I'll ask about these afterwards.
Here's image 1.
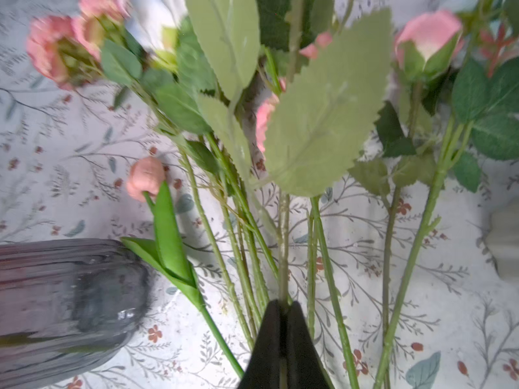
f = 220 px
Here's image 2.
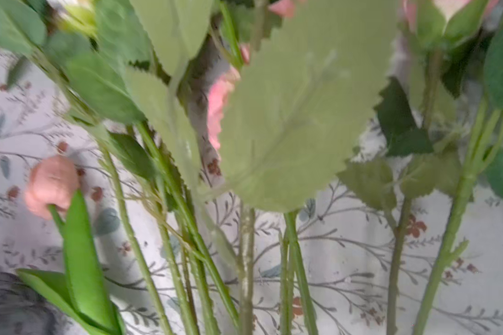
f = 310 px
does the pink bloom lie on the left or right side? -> Left
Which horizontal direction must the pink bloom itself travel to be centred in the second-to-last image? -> Right
